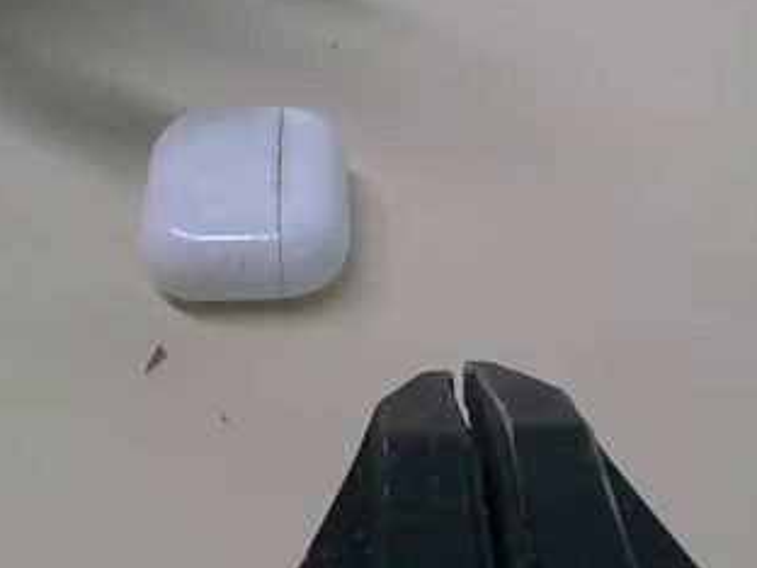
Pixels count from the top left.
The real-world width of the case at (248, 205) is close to 4.3 cm.
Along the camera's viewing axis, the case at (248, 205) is 19.0 cm out.
